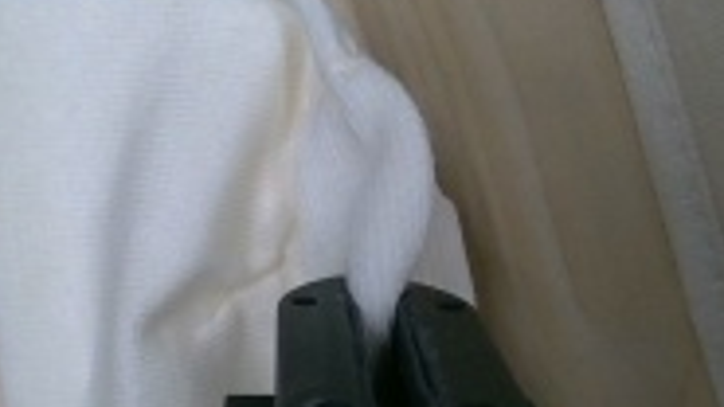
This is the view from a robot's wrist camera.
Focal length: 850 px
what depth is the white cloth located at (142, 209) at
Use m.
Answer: around 0.098 m
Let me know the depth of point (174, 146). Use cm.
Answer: around 9.8 cm
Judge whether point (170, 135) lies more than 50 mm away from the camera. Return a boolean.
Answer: true
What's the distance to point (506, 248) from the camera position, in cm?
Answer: around 13.9 cm
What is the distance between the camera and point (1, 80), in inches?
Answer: around 3.9 in
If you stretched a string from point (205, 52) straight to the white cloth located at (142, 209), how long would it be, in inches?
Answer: around 0.8 in
